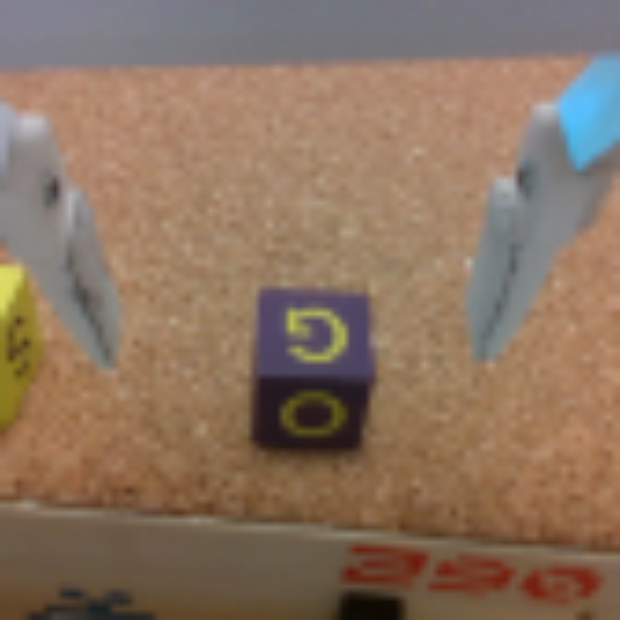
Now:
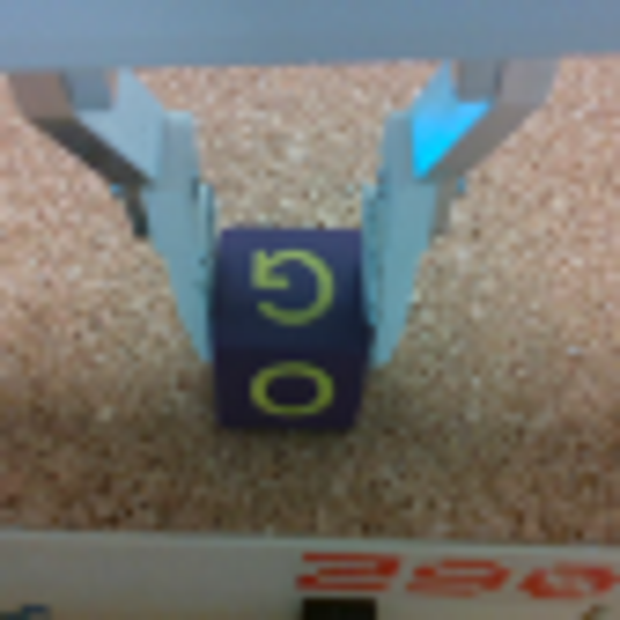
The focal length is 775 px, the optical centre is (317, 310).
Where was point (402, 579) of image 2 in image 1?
[426, 577]
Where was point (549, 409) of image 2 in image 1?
[548, 443]
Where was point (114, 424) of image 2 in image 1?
[206, 437]
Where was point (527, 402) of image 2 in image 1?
[531, 436]
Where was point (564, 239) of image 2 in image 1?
[563, 310]
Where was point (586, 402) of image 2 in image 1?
[578, 439]
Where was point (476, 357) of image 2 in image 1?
[490, 400]
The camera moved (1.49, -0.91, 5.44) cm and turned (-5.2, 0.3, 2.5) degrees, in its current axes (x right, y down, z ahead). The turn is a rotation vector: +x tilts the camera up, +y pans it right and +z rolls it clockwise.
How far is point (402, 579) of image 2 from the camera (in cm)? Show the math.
In image 1: (426, 577)
Lens distortion: small
Without the rotation = (426, 577) rotated by (5.2, -0.3, -2.5) degrees = (429, 496)
Disparity in y = 496 - 579 = -83 px
Pixels from centre = 496 - 310 = 186 px
Depth = (focal length × move down - pixels from centre × move ahead) / disparity = (775 × (-0.91) - 186 × 5.44) / (-83) = (-705.25 - 1011.84) / (-83) = -1717.09 / (-83) = 20.7 cm
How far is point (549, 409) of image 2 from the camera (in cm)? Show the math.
In image 1: (548, 443)
Lens distortion: small
Without the rotation = (548, 443) rotated by (5.2, -0.3, -2.5) degrees = (545, 361)
Disparity in y = 361 - 409 = -48 px
Pixels from centre = 361 - 310 = 51 px
Depth = (focal length × move down - pixels from centre × move ahead) / disparity = (775 × (-0.91) - 51 × 5.44) / (-48) = (-705.25 - 277.44) / (-48) = -982.69 / (-48) = 20.5 cm
